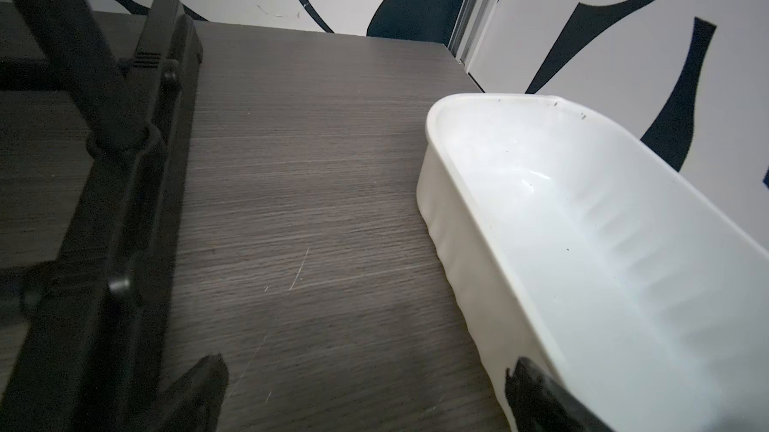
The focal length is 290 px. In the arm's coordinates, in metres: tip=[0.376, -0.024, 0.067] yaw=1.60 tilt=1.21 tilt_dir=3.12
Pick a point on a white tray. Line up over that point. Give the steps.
White tray: at (607, 279)
Going straight down, the gripper lands at: (361, 405)
Gap right in the image ≈ 0.169 m
Gap up in the image ≈ 0.075 m
Image right, in the arm's axes = (cos(yaw), sin(yaw)) = (cos(1.60), sin(1.60)) = (-0.029, 1.000)
Image up, in the arm's axes = (-sin(yaw), cos(yaw)) = (-1.000, -0.029)
Move = gap right * image right + gap up * image up = 0.169 * (-0.029, 1.000) + 0.075 * (-1.000, -0.029) = (-0.080, 0.167) m
Target = tip + move = (0.376, -0.024) + (-0.080, 0.167) = (0.296, 0.143) m
Distance to move = sqrt((-0.080)^2 + 0.167^2) = 0.185 m
Lined up already (within 0.02 m)? 0.185 >= 0.02, so no
